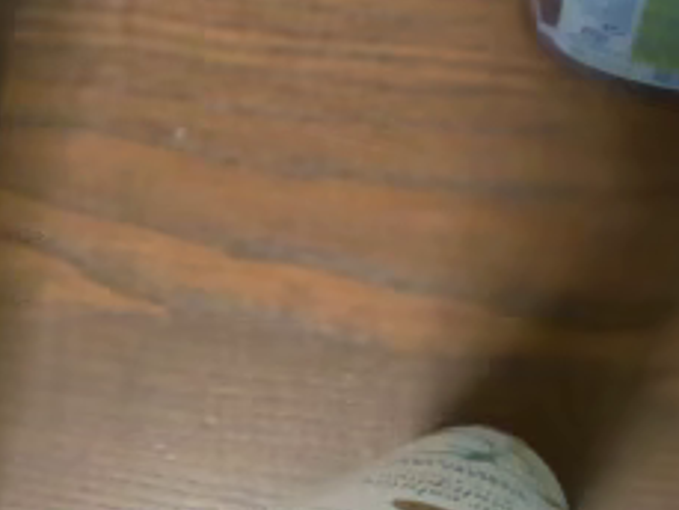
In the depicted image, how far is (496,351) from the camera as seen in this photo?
26.6 centimetres

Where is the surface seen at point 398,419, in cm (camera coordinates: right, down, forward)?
(1.7, 4.6, 27.0)

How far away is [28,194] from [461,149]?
134 millimetres

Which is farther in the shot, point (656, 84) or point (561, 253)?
point (561, 253)

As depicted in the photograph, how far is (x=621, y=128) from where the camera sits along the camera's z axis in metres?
0.266

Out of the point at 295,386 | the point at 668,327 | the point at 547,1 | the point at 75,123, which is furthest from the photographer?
the point at 75,123

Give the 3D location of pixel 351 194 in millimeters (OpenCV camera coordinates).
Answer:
(4, -17, 280)

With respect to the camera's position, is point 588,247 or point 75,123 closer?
point 588,247

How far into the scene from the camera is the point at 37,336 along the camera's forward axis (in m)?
0.296

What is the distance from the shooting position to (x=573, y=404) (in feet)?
0.853

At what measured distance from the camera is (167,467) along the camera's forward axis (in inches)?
11.12

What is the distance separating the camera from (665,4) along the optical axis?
0.640 ft

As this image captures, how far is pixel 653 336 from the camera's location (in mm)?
258

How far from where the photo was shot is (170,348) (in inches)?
11.28

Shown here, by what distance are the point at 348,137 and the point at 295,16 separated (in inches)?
1.62

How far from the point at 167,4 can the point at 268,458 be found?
0.141m

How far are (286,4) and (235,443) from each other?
0.429ft

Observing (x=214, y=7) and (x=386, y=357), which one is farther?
(x=214, y=7)

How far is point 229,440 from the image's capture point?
28.0 centimetres

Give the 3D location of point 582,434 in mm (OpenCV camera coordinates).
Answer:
(67, 49, 259)

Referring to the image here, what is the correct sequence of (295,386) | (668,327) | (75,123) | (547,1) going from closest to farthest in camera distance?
1. (547,1)
2. (668,327)
3. (295,386)
4. (75,123)

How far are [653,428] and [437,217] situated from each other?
83mm

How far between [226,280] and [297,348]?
1.16 inches
